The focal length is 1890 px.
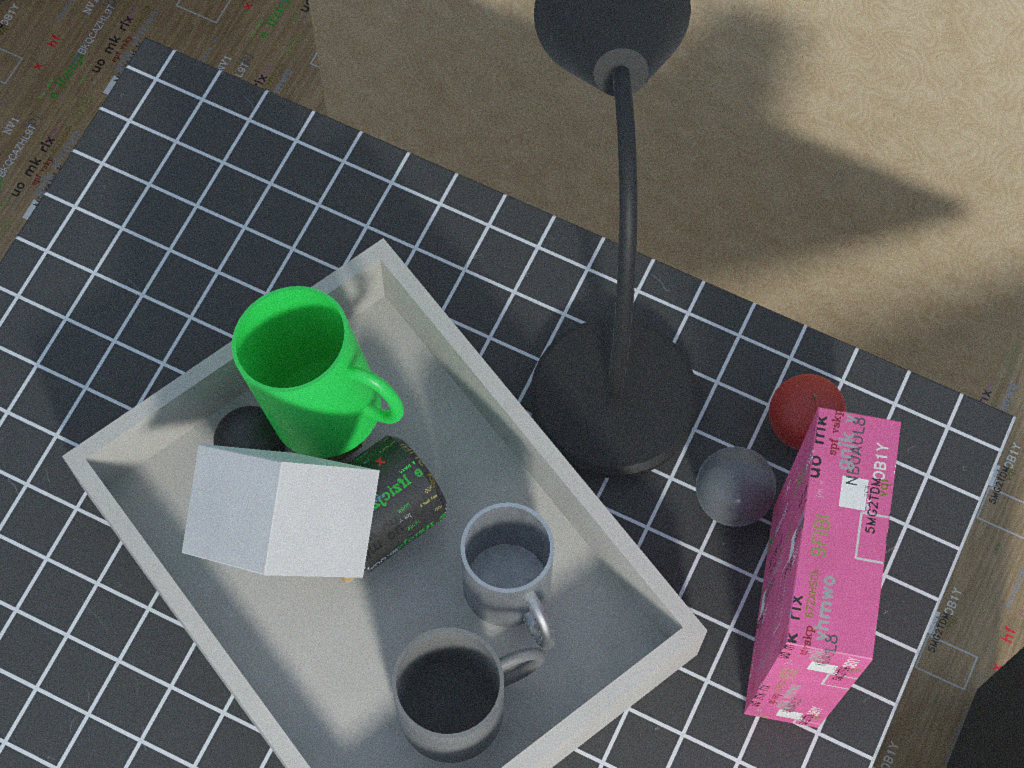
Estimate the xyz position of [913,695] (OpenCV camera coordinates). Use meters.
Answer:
(0.467, 0.362, 2.203)

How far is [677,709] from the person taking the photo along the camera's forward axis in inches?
56.56

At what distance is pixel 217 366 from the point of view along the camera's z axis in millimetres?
1456

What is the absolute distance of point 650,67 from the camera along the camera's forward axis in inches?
54.03

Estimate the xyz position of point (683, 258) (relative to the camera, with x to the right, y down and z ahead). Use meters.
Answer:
(0.196, -0.143, 2.159)

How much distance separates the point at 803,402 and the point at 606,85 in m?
0.295

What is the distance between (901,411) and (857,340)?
62.1cm

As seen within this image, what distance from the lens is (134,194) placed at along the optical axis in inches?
62.72

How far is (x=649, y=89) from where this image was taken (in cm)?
186.8

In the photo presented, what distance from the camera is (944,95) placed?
165.0cm

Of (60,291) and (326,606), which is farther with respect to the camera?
(60,291)

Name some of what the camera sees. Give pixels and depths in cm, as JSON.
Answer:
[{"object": "mug", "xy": [297, 355], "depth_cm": 146.4}]

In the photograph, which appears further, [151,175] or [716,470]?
[151,175]

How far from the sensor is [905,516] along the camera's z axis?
1.494m

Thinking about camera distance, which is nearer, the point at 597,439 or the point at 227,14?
the point at 597,439

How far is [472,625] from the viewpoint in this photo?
145.6 cm

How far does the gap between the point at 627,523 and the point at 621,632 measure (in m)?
0.089

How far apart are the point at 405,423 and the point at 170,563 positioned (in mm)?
215
